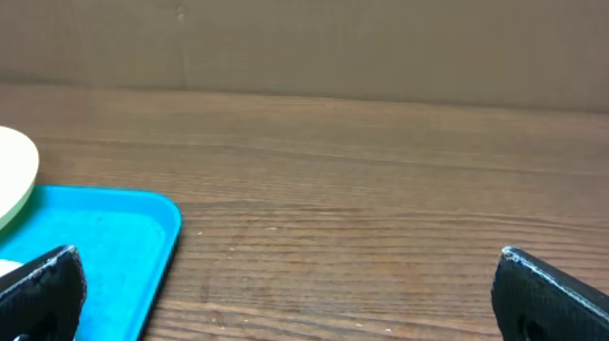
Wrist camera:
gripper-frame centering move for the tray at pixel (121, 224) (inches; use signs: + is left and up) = [6, -7]
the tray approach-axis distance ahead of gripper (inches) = 9
